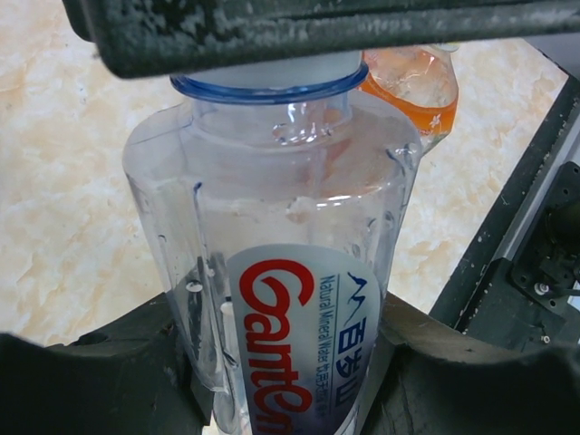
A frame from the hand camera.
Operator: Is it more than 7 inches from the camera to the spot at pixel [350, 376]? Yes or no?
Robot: no
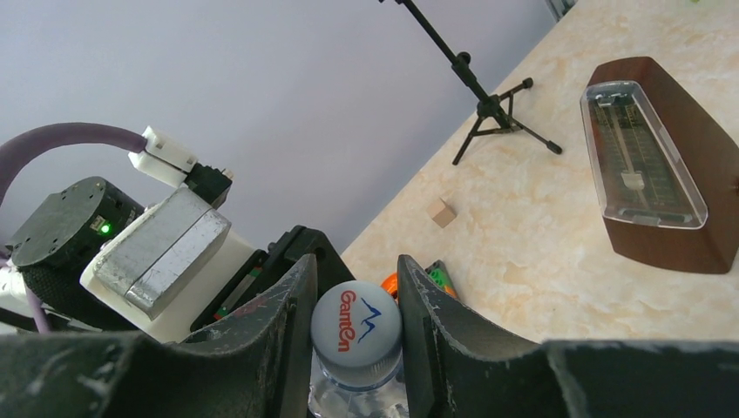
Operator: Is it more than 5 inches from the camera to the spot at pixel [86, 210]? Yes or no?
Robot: yes
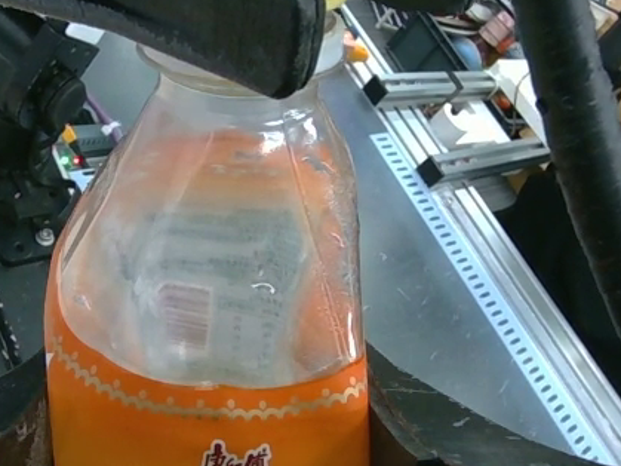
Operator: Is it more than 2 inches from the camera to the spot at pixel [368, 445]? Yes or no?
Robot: yes
